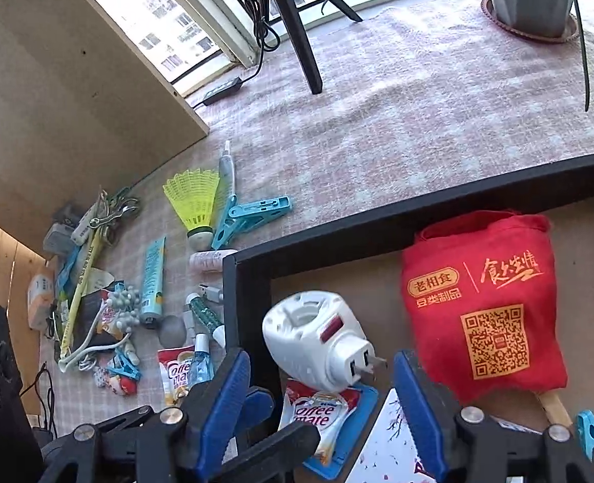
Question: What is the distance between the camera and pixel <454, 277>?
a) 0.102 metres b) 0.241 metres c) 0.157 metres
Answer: c

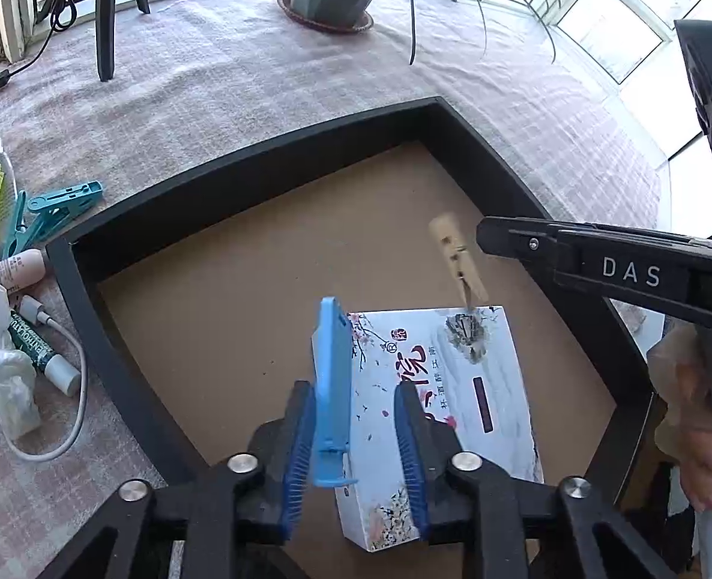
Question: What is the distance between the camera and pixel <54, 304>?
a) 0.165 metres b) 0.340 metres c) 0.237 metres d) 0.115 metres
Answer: a

